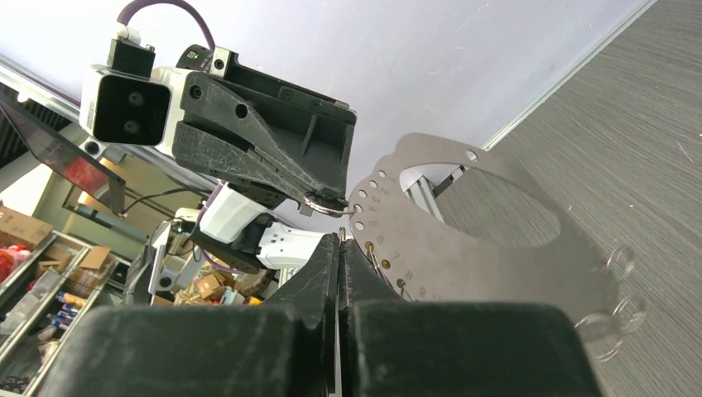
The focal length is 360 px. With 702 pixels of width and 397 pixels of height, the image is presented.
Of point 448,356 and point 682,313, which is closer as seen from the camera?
point 448,356

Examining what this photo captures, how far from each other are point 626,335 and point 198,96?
1.435ft

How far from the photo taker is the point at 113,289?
3589 millimetres

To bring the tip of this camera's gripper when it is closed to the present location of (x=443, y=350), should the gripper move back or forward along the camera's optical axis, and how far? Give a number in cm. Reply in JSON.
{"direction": "back", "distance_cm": 11.7}

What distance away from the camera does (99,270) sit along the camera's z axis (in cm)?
343.0

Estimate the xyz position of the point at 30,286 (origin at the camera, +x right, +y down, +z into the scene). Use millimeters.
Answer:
(-2742, 725, 3067)

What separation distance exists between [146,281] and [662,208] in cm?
70.4

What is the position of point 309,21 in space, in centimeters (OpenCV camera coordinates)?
(-6.4, -31.0, 60.9)

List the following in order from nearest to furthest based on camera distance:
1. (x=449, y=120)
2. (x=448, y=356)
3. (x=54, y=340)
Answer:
(x=448, y=356) < (x=449, y=120) < (x=54, y=340)

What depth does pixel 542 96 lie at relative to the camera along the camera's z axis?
0.655 m

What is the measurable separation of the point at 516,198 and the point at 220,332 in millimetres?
591

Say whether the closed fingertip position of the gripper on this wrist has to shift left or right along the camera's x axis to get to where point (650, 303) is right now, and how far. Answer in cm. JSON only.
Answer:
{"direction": "right", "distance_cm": 30.4}

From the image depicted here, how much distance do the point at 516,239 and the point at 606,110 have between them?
22.5 centimetres

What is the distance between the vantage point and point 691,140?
1.307ft

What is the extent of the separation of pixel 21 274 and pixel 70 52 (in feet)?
11.444

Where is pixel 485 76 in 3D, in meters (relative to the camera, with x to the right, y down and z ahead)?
(0.264, -0.241, 0.678)

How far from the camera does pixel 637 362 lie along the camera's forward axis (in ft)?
1.097

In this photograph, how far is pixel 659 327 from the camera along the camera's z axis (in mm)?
335

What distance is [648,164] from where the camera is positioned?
0.422 m

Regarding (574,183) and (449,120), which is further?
(449,120)

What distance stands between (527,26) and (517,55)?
0.049m

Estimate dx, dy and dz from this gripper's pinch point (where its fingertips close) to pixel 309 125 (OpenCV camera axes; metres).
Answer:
(-0.019, -0.065, 0.066)

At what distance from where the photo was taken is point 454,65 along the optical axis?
66.4 cm

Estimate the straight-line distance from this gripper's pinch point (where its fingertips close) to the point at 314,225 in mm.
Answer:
650

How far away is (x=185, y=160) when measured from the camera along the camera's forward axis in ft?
0.689

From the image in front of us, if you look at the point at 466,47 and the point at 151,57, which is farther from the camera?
the point at 466,47

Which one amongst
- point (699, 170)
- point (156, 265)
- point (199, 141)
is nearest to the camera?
point (199, 141)
